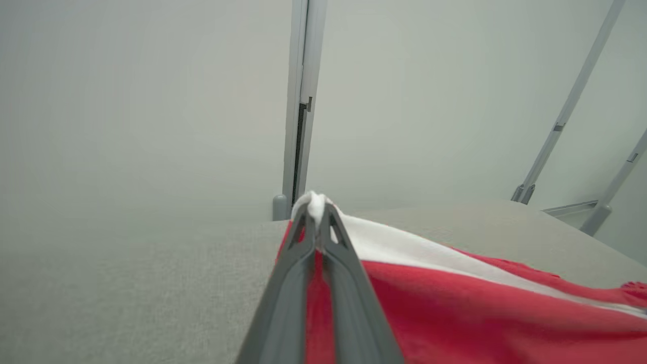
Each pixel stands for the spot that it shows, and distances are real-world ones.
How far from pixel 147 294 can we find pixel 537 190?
1.400 m

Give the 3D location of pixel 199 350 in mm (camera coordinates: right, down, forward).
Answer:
(-96, 121, 187)

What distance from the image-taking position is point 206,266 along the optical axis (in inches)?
10.45

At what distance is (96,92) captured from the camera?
1.512 ft

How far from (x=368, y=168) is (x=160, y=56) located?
581mm

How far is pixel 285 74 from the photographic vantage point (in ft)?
1.864

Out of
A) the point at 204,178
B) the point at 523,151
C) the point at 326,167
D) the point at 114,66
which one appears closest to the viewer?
the point at 114,66

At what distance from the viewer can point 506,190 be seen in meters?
1.076

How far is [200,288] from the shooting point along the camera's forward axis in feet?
0.779

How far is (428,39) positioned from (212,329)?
0.762 meters

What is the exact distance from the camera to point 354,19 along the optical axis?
1.823ft

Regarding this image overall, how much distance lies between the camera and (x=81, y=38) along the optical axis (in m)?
0.415

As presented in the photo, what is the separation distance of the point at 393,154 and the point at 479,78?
346 millimetres

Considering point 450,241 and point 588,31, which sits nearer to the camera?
point 450,241

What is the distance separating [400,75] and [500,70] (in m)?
0.362

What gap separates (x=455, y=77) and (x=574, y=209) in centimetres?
108.6

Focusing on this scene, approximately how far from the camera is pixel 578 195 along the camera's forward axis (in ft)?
3.955

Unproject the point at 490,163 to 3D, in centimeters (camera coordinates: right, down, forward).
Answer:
(64.4, -11.7, 94.7)

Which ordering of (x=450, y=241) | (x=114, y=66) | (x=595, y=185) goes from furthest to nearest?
(x=595, y=185) > (x=114, y=66) > (x=450, y=241)

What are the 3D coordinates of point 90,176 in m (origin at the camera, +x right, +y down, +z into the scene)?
(-0.515, -0.038, 0.526)

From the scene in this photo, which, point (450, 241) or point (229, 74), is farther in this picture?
point (229, 74)

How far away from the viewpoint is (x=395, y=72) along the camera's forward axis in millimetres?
647

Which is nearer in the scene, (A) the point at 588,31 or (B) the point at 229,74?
(B) the point at 229,74
